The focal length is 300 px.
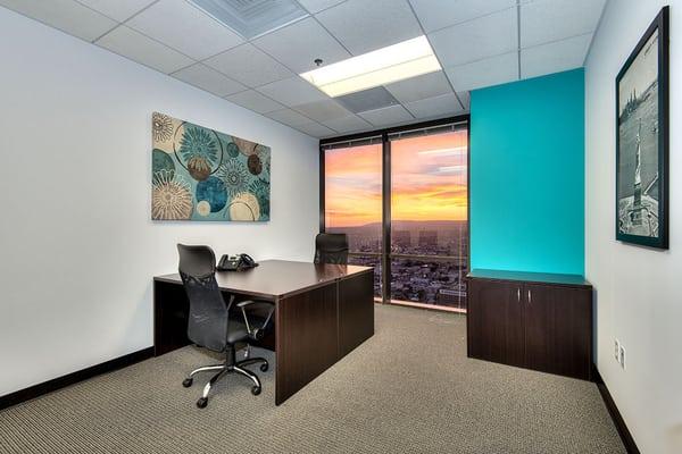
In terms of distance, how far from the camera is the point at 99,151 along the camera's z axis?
255 centimetres

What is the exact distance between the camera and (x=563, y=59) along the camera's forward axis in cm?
275

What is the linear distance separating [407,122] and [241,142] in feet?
7.88

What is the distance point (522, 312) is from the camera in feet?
8.81

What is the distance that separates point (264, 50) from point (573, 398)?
12.1 feet

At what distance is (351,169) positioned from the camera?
5250 mm

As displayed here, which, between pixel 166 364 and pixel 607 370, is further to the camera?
pixel 166 364

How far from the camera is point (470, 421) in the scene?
6.41ft

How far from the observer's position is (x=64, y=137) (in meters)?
2.35

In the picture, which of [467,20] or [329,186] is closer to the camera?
[467,20]

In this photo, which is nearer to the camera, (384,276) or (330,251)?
(330,251)

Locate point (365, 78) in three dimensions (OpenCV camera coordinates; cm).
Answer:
(27, -162, 332)

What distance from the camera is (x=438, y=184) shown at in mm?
4449

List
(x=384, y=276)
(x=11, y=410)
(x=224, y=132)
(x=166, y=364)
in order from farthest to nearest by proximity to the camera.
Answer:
(x=384, y=276) > (x=224, y=132) > (x=166, y=364) > (x=11, y=410)

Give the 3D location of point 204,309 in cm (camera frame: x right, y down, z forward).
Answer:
(-100, 60, 222)

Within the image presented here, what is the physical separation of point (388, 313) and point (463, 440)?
253 centimetres

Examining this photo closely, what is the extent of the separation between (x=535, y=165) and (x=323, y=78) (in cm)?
242

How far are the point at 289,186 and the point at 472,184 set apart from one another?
8.72 ft

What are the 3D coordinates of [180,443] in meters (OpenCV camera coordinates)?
(-0.93, 1.25, 1.75)

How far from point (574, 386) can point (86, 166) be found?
4.27 metres

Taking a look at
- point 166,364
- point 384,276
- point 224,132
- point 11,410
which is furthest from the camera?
point 384,276

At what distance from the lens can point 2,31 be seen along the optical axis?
2.07 meters

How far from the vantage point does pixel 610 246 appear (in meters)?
2.09
